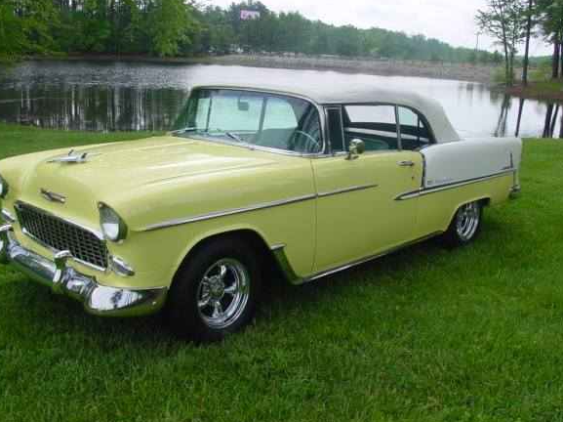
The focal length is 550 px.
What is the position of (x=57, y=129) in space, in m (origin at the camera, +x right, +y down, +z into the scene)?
(-6.76, -2.45, 16.46)

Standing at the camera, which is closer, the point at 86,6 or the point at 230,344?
the point at 230,344

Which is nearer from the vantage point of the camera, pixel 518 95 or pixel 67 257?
pixel 67 257

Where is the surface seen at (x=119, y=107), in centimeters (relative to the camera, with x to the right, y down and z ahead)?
(-654, -416, 2213)

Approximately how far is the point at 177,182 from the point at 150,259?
469mm

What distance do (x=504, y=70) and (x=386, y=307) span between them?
162 ft

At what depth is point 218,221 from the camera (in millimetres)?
3213

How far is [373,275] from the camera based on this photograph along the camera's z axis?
466 centimetres

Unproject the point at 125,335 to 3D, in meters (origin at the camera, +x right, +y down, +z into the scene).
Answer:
(-0.97, 0.77, 3.41)

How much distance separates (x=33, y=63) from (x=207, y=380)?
48891 mm

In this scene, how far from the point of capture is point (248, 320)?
11.9ft

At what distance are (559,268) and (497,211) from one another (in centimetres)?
194

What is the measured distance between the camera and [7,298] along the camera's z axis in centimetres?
387

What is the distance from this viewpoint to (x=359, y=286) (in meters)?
4.37

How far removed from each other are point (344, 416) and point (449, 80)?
2422 inches

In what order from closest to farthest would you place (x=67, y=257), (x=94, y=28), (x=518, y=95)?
(x=67, y=257) < (x=518, y=95) < (x=94, y=28)

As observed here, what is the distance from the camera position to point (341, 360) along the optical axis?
3.25 metres

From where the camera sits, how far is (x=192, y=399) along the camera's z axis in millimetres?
2853

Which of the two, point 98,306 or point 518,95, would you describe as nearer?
point 98,306

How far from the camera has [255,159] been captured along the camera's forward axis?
12.1 ft

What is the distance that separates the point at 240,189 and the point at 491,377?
5.94 feet

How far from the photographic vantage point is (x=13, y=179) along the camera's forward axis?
12.3 ft

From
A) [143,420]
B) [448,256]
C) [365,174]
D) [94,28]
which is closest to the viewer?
[143,420]
